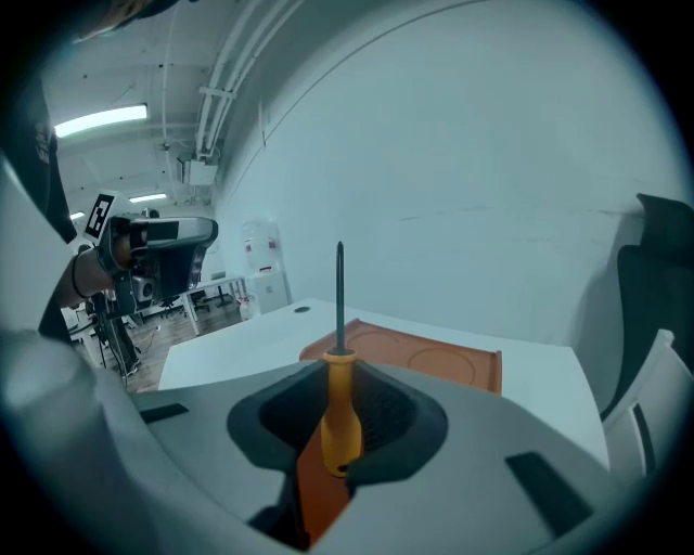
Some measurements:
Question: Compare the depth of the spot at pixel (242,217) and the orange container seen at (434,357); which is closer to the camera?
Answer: The orange container seen at (434,357).

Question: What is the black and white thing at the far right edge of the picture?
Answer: It looks like an office chair with a dark back.

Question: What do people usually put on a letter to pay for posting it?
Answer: A postage stamp

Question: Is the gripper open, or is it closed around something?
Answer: It is closed around something, holding it between its dark fingers.

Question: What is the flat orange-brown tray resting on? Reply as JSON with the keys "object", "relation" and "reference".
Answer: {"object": "orange-brown tray", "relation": "on", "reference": "white table"}

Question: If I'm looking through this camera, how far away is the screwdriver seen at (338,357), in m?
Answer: 0.102 m.

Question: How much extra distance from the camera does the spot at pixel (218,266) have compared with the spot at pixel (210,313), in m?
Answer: 0.872 m.

